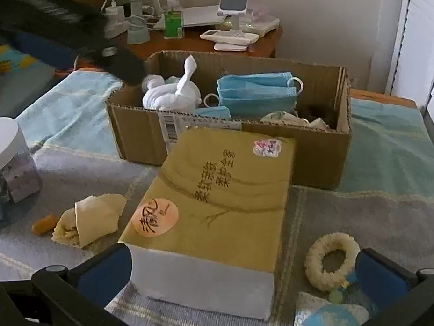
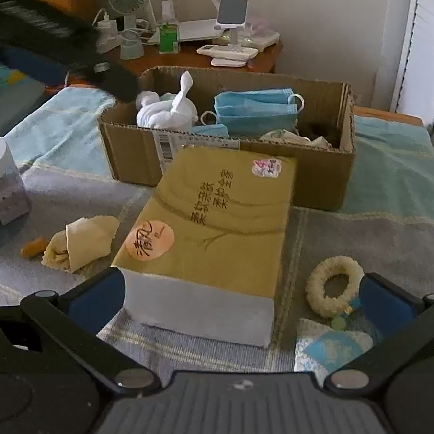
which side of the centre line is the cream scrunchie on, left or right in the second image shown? right
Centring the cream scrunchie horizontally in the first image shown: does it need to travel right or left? left
